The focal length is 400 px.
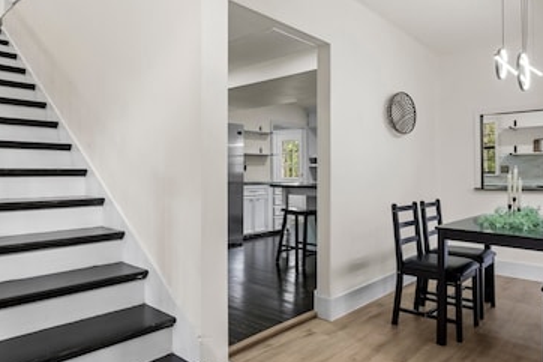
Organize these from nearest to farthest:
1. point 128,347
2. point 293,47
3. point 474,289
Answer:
point 128,347
point 474,289
point 293,47

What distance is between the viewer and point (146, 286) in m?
2.36

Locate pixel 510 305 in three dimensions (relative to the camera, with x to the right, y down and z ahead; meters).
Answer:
(2.03, 1.06, 3.19)

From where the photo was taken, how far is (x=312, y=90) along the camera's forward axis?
527 centimetres

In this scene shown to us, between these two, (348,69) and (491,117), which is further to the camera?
(491,117)

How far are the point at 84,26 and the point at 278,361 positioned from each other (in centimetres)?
260

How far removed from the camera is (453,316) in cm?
304

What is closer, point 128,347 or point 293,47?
point 128,347

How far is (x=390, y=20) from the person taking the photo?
3696 mm

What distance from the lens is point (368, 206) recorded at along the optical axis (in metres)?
3.51

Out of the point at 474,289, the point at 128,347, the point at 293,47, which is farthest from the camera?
the point at 293,47

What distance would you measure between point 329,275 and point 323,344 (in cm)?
57

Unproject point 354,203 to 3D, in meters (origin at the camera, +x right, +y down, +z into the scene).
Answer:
(0.73, 0.19, 3.37)

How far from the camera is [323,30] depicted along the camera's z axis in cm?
308

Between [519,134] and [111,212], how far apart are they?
398 centimetres

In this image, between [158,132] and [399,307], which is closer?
[158,132]

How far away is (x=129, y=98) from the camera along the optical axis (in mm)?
2542

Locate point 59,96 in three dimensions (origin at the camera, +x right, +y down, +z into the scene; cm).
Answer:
(-158, -66, 335)

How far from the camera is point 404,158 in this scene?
3.95m

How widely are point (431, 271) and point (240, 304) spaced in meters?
1.63

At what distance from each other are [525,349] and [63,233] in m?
2.91

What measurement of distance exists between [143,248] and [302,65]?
103 inches

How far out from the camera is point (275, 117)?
7.93 meters
